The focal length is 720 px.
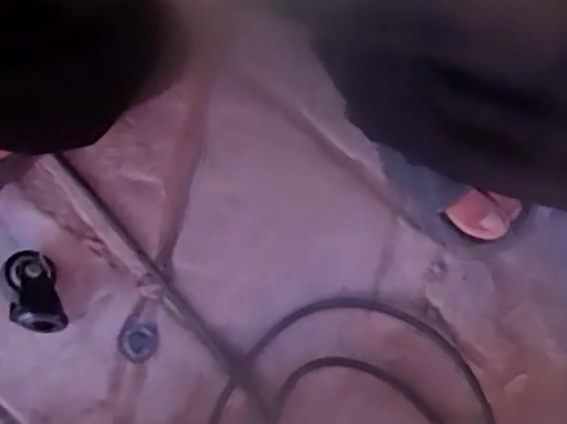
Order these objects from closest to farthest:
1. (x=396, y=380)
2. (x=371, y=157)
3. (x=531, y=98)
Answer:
(x=531, y=98) → (x=396, y=380) → (x=371, y=157)

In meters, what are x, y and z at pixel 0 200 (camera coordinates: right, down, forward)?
(-0.224, -0.009, 0.579)

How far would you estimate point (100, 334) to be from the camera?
1.853ft

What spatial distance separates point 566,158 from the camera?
0.339 m

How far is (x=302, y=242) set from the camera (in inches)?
23.31

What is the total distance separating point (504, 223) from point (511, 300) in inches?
2.57

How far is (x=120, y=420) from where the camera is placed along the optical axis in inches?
21.40

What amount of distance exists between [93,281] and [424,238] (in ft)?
0.874

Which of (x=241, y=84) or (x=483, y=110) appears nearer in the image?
(x=483, y=110)

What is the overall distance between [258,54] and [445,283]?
251mm

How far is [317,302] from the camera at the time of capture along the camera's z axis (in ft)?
1.895

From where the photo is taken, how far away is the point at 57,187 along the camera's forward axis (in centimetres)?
58.6

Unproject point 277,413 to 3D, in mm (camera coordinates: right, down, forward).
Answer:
(-5, 152, 547)

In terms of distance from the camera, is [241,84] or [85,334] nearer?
[85,334]

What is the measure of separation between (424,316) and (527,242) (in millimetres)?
109

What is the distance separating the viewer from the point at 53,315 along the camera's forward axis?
53.5 centimetres

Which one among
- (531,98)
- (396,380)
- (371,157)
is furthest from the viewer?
(371,157)

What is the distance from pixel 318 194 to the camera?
605mm

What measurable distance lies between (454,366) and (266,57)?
0.990ft

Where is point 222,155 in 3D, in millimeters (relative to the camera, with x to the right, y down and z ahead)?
(-51, -47, 607)

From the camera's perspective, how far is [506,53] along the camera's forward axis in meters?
0.353

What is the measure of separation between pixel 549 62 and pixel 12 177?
1.388ft

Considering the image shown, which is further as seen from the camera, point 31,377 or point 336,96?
point 336,96
